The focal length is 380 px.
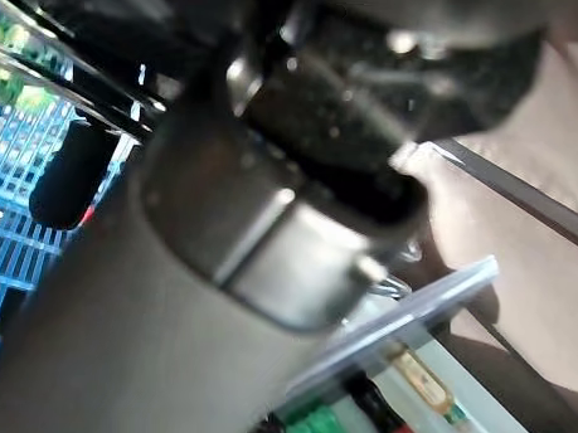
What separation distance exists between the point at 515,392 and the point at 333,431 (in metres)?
0.766

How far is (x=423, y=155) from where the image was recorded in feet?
4.069

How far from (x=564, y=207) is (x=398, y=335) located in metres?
0.597

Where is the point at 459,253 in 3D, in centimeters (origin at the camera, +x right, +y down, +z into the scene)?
(51.5, 11.7, 122.6)

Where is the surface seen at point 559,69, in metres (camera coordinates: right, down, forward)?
(0.633, -0.345, 0.970)

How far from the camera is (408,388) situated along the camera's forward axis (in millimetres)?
913

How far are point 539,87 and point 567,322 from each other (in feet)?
1.982

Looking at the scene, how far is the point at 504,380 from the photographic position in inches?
47.50

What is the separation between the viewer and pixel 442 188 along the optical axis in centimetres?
122.1

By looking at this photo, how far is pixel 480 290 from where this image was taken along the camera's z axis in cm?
90.1

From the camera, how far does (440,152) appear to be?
1.203m

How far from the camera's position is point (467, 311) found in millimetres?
1243

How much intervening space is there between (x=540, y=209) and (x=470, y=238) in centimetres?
20.1

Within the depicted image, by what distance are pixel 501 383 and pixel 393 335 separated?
74.5 cm

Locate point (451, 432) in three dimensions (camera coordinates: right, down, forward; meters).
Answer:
(0.348, 0.468, 0.856)

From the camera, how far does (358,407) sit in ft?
2.734

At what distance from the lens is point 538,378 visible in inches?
44.76
